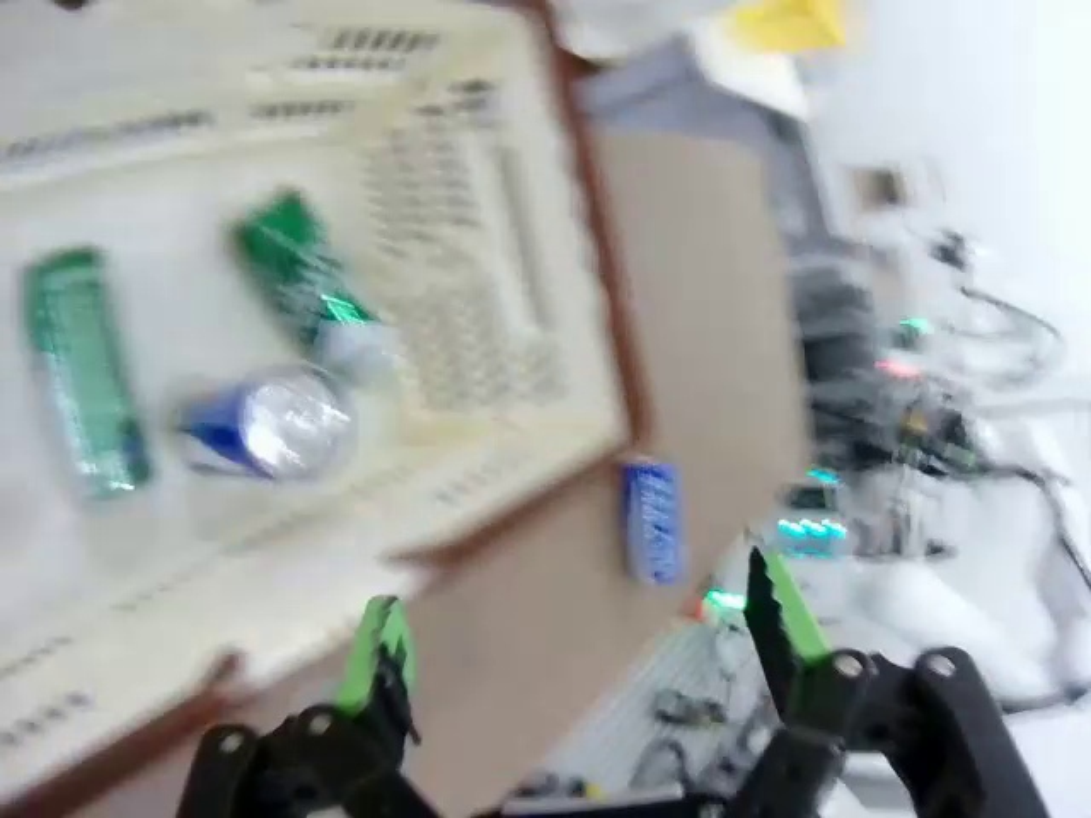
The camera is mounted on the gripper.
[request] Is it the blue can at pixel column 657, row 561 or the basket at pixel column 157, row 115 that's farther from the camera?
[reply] The blue can
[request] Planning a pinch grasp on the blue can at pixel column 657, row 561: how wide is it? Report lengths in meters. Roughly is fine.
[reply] 0.06 m
